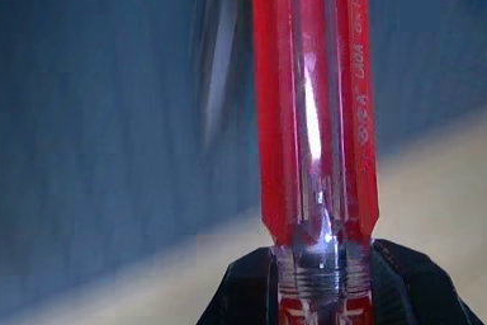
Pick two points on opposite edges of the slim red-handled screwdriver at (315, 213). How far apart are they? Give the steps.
Actual span ≈ 2.4 cm
Edge pixels: (263, 216), (377, 211)
Span in the image = √((377 − 263)² + (216 − 211)²) = 114 px
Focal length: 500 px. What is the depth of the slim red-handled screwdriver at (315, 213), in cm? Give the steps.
Distance from the camera = focal length × actual span / span in the image = 500 × 2.4 / 114 = 10.5 cm
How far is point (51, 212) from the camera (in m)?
0.28
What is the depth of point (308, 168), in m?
0.10
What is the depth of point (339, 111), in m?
0.10
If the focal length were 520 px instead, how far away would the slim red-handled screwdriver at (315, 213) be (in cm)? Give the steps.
Distance from the camera = focal length × actual span / span in the image = 520 × 2.4 / 114 = 10.9 cm
